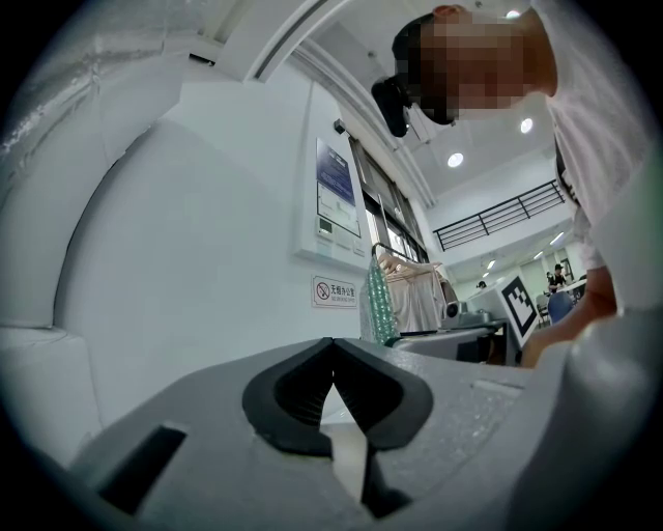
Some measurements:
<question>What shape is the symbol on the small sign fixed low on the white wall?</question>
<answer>It is a red circle with a diagonal line through it.</answer>
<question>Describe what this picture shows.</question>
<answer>A fisheye view past black gripper jaws shows a bright white indoor space with signs on the wall, clothes hanging on a rack, a black-and-white marker board, and a person in a white top leaning in at the right with their face blurred out.</answer>
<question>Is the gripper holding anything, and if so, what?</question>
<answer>Nothing clearly visible</answer>
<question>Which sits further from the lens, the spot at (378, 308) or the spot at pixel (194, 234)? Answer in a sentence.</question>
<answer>Comparing the spot at (378, 308) and the spot at pixel (194, 234), the more distant object is the spot at pixel (194, 234).</answer>
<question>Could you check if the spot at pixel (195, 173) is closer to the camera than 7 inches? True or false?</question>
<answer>false</answer>
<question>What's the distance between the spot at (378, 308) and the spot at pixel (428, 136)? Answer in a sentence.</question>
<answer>The spot at (378, 308) and the spot at pixel (428, 136) are 222.9 inches apart.</answer>
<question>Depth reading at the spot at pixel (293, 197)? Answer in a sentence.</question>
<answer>The estimated depth of the spot at pixel (293, 197) from the camera is 23.6 inches.</answer>
